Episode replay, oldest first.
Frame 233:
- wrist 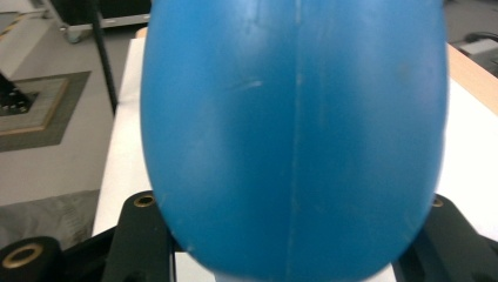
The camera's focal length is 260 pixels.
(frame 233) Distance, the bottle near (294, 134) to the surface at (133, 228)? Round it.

5 centimeters.

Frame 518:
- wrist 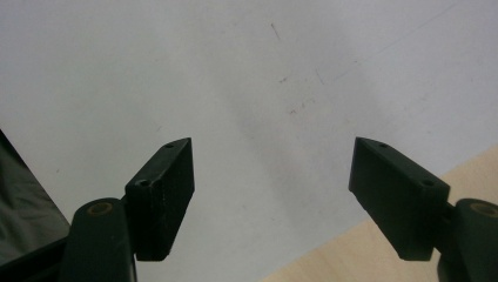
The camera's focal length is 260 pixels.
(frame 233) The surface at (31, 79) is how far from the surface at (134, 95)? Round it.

176 centimeters.

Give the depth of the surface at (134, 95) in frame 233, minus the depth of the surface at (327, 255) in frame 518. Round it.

16 centimeters.

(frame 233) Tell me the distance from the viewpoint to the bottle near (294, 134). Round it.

5 centimeters.

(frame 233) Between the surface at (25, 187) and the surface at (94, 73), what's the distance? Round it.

84 centimeters.

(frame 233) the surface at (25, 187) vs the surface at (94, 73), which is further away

The surface at (94, 73).

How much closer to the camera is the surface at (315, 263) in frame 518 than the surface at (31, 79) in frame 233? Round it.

139 centimeters.

